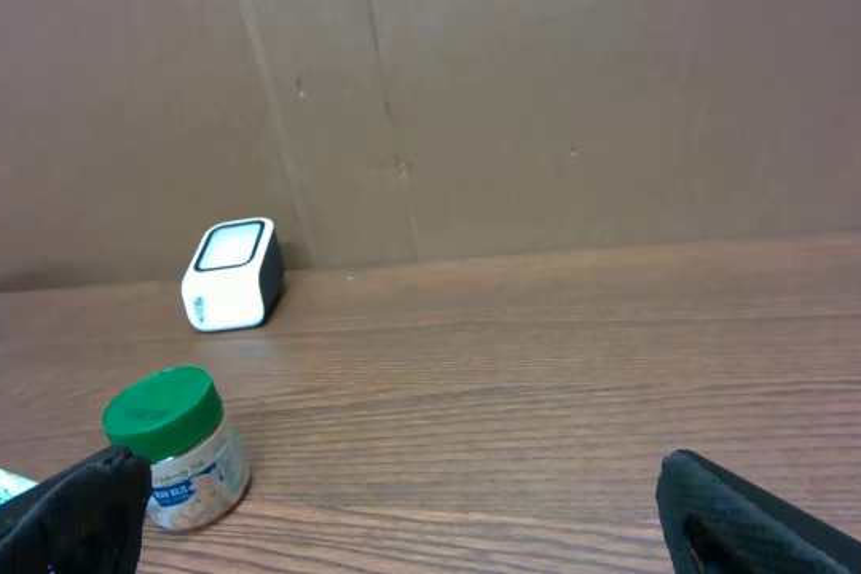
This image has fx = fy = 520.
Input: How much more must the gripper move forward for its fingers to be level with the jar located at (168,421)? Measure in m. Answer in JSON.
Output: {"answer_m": 0.162}
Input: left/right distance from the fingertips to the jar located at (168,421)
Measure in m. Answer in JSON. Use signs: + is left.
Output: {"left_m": 0.141}
